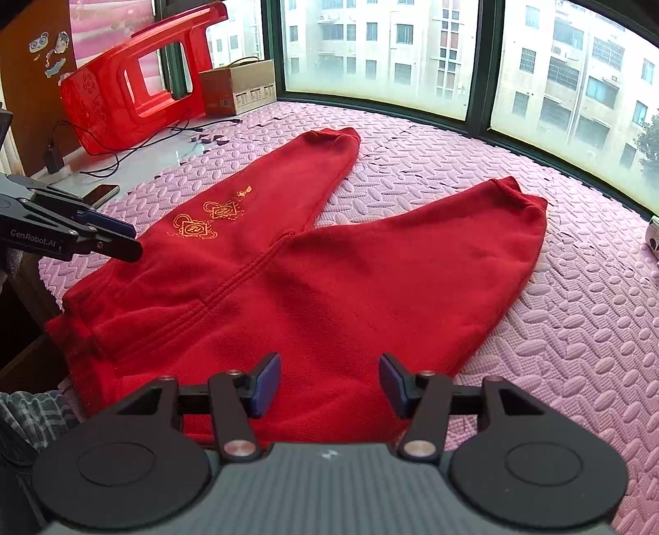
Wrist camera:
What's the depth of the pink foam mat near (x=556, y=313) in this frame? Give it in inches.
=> 8.6 in.
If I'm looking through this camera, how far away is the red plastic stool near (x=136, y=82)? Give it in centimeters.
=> 76.4 cm.
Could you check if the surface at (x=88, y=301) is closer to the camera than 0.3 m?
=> Yes.
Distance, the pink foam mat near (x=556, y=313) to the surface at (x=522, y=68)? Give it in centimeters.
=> 55.8 cm.
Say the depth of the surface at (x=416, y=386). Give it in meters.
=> 0.095 m.
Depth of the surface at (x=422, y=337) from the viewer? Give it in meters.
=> 0.194 m.
